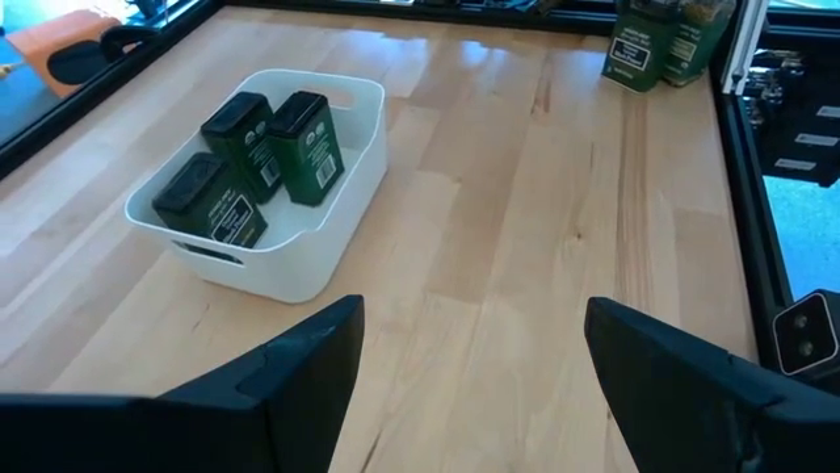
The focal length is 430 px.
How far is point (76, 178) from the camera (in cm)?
44.2
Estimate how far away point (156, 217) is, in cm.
31.2
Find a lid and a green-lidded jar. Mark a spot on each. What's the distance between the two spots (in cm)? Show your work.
Lid: at (205, 164), depth ≈ 31.0 cm
Green-lidded jar: at (205, 208), depth ≈ 30.2 cm
Difference in the image plane ≈ 3.3 cm
Depth difference = 31.0 - 30.2 = 0.8 cm
Total distance = √(difference in the image plane² + depth difference²) = √(3.3² + 0.8²) = 3.4 cm
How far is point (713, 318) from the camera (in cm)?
30.4
